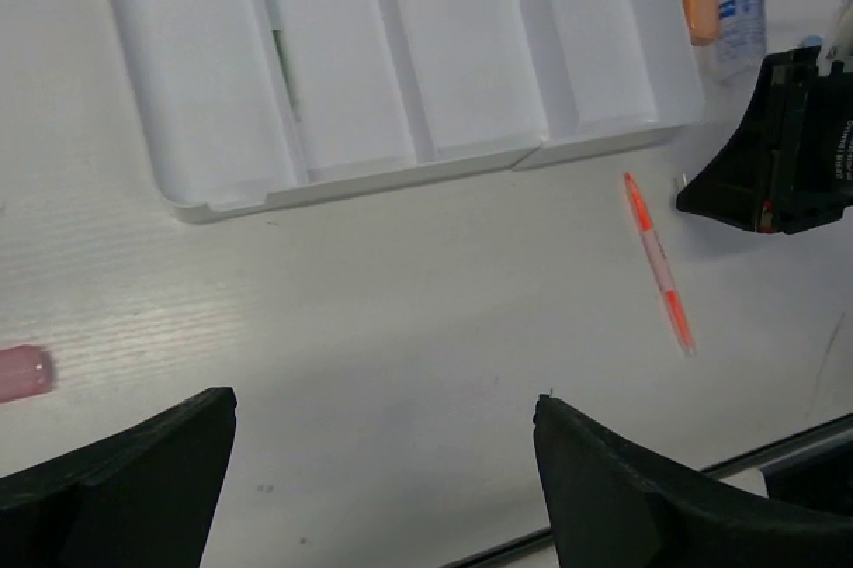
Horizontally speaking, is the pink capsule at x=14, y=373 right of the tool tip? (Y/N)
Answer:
N
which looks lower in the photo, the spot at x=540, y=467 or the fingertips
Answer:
The spot at x=540, y=467
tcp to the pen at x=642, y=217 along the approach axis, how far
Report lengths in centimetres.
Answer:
25.0 centimetres
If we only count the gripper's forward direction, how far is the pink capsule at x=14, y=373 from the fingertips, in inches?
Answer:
3.4 inches
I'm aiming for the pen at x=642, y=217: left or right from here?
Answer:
Right
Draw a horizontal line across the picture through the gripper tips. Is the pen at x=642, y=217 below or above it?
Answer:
Above
